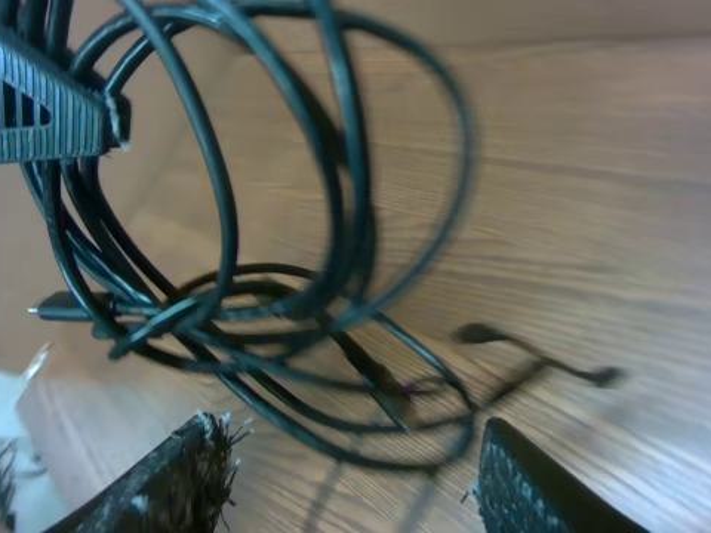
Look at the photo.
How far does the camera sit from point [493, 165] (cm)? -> About 52.8 cm
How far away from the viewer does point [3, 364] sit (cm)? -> About 86.4 cm
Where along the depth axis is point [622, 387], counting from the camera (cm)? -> About 37.1 cm
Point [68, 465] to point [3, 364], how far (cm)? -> About 28.0 cm
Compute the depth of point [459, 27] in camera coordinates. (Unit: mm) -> About 616 mm
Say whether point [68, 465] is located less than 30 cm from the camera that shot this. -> No
